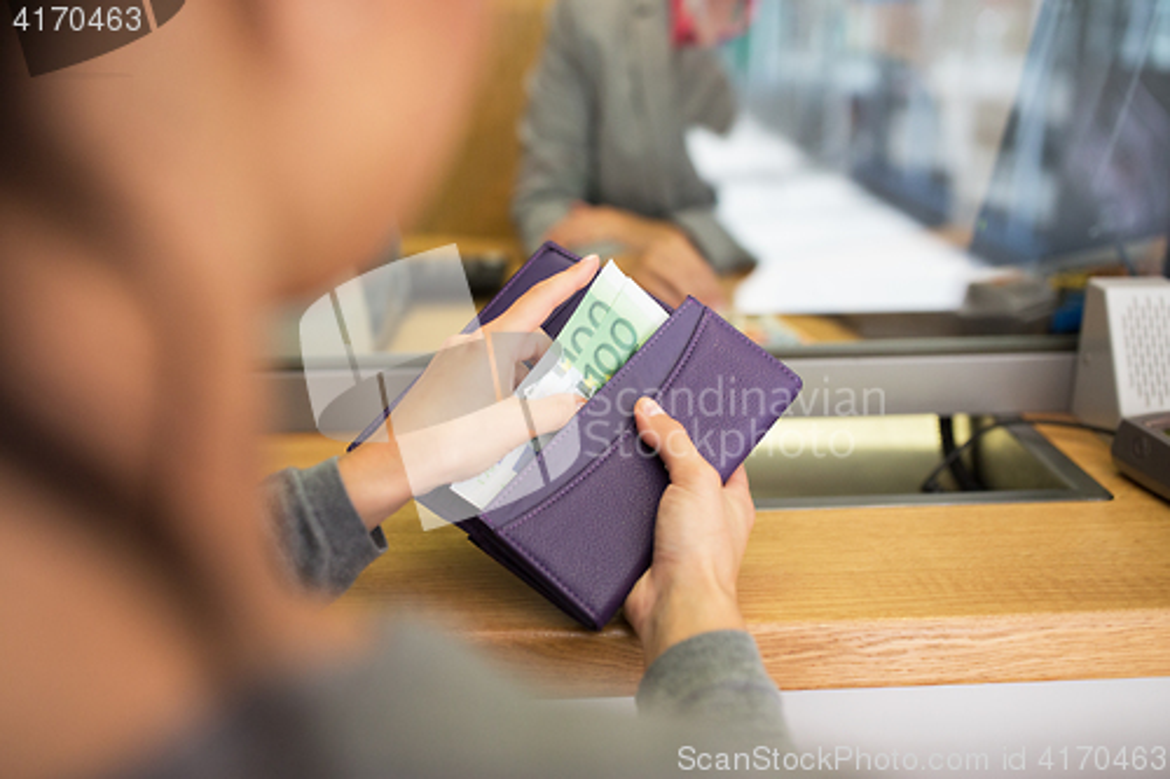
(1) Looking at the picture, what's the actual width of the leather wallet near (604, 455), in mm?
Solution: 170
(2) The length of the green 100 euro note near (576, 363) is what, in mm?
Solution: 146
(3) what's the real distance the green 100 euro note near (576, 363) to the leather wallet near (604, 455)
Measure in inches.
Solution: 2.1
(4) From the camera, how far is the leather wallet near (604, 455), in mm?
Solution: 510
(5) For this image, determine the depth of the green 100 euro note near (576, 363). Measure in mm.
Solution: 525
